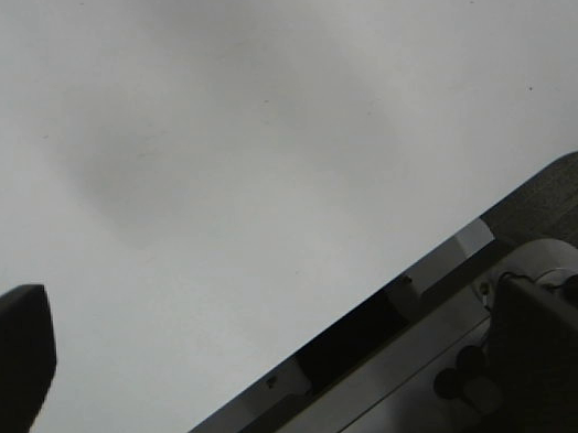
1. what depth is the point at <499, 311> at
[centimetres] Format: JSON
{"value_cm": 12.1}
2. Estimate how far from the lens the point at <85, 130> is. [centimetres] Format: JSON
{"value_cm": 26.5}
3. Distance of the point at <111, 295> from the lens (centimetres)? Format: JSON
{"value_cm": 28.3}
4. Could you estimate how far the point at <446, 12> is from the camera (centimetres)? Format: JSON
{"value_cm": 29.7}
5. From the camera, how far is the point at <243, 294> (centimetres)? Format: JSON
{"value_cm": 30.1}
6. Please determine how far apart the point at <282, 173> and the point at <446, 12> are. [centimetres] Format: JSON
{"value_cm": 12.7}
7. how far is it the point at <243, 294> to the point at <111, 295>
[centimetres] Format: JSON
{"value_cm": 6.9}
